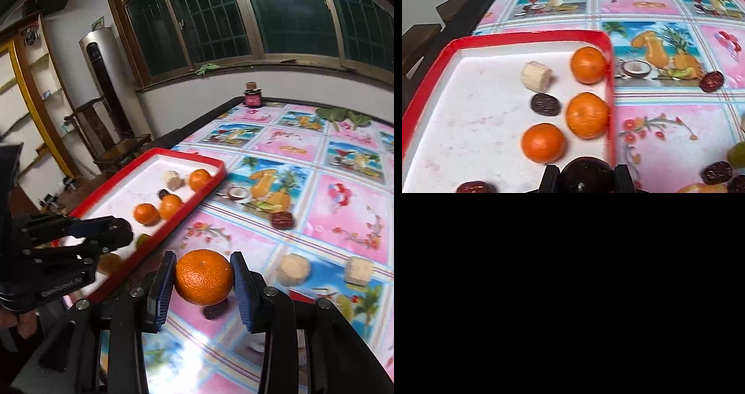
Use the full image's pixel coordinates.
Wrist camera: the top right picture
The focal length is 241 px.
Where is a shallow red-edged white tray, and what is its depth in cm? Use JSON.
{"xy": [404, 127], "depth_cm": 19.0}
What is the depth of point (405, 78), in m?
0.710
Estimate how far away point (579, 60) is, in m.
0.225
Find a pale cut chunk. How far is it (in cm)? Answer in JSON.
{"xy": [535, 75], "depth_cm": 21.9}
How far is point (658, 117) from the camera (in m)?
0.217
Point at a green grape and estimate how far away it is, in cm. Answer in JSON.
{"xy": [738, 154], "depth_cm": 17.0}
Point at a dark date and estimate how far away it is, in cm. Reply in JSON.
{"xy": [545, 104], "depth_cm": 20.8}
